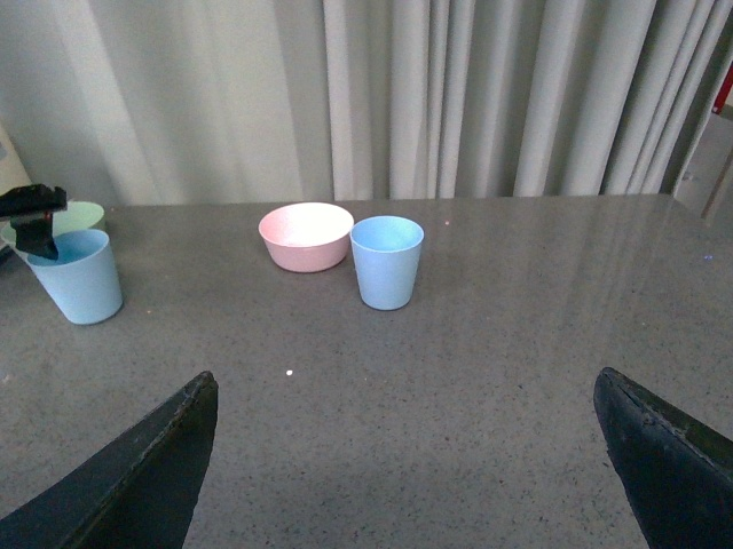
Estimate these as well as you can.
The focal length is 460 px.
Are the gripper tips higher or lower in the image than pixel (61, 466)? higher
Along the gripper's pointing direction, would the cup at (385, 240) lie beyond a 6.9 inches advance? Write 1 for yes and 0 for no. 1
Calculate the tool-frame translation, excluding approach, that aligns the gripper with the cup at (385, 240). right: 0.4 inches; down: 5.8 inches
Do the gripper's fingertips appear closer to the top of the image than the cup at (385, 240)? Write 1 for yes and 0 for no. 0
